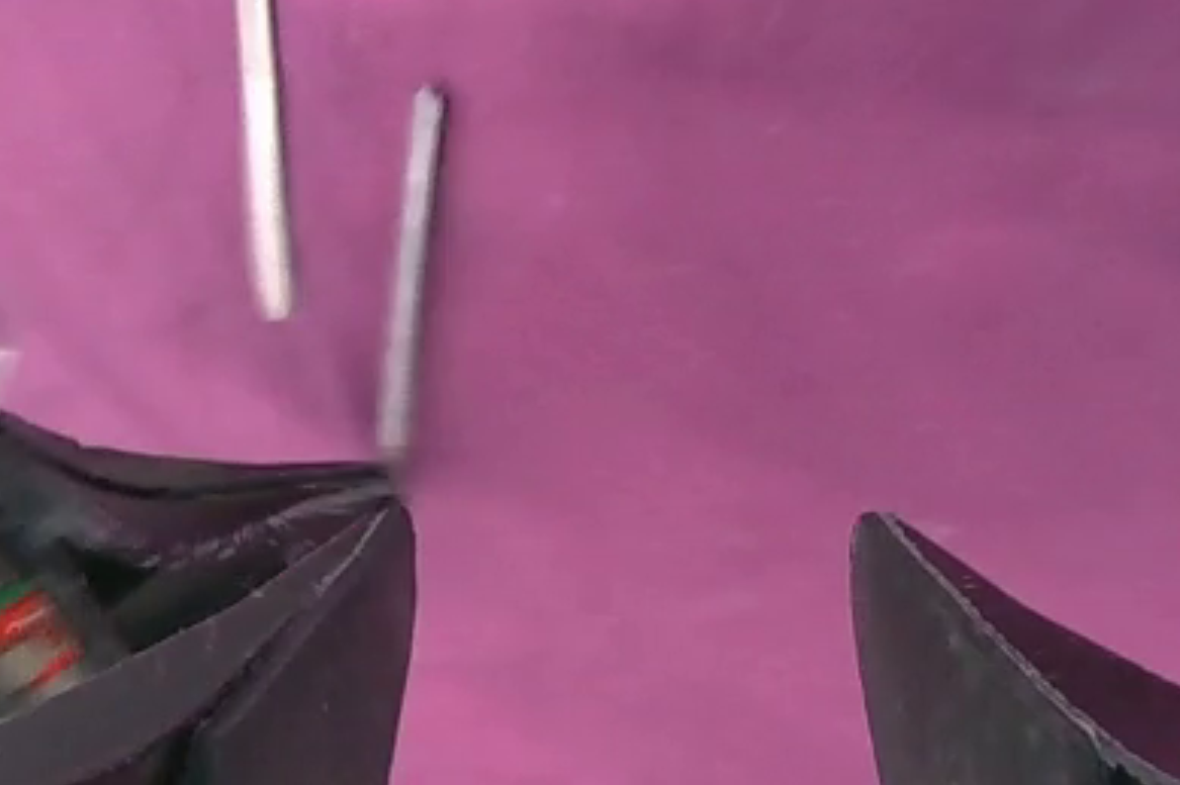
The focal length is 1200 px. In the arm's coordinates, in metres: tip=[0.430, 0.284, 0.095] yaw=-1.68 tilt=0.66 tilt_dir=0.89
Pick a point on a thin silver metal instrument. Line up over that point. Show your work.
Thin silver metal instrument: at (271, 250)
Spot straight below the gripper: (878, 312)
Gap right in the image ~ -0.156 m
Gap up in the image ~ -0.026 m, after correcting for the viewing angle (in raw pixels, the point is above the landing spot)
Image right, in the arm's axes = (cos(yaw), sin(yaw)) = (cos(-1.68), sin(-1.68)) = (-0.109, -0.994)
Image up, in the arm's axes = (-sin(yaw), cos(yaw)) = (0.994, -0.109)
Move = gap right * image right + gap up * image up = -0.156 * (-0.109, -0.994) + (-0.026) * (0.994, -0.109) = (-0.009, 0.158) m
Goal = tip + move = (0.430, 0.284) + (-0.009, 0.158) = (0.421, 0.442) m
Length of the move = sqrt((-0.009)**2 + 0.158**2) = 0.158 m
Already lined up (within 0.02 m)? 0.158 >= 0.02, so no
